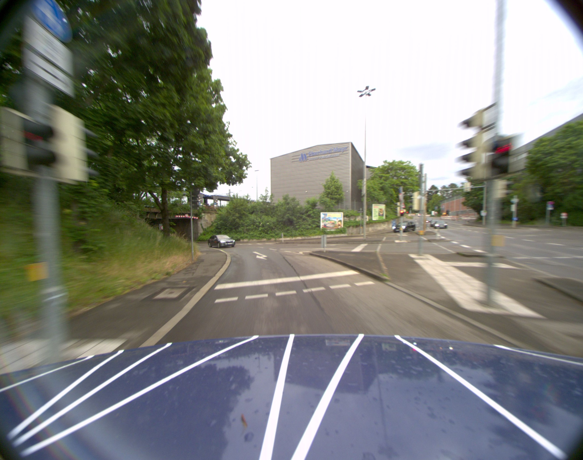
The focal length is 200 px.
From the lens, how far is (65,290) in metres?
4.48

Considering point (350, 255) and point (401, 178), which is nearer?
point (350, 255)

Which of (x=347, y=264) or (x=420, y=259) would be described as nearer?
(x=347, y=264)

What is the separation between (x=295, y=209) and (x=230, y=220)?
12.0m

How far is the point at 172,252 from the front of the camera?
10.9 metres

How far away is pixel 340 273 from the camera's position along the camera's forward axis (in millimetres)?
7595

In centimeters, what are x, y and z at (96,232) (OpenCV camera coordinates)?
(-790, 2, 824)

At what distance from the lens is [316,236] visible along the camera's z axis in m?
31.2

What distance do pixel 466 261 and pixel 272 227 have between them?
25.9 meters

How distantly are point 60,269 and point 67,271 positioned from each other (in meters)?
0.35

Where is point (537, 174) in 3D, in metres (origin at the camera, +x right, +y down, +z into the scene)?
(38.17, -8.96, 31.90)

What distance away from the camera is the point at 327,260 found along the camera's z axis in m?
10.2

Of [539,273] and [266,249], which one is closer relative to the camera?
[539,273]

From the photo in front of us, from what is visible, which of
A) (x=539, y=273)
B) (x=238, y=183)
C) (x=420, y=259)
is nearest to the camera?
(x=539, y=273)

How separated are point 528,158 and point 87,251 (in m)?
52.5

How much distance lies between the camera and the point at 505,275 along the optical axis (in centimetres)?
614

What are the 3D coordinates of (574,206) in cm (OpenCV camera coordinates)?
(3848, -346, 2793)

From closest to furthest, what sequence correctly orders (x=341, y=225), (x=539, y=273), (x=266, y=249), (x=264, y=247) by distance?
1. (x=539, y=273)
2. (x=266, y=249)
3. (x=264, y=247)
4. (x=341, y=225)

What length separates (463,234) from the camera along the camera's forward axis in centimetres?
2372

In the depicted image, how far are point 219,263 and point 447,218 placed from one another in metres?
90.5

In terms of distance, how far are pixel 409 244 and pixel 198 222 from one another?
110 feet

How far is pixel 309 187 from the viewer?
139 feet

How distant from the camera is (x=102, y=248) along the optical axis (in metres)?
6.30
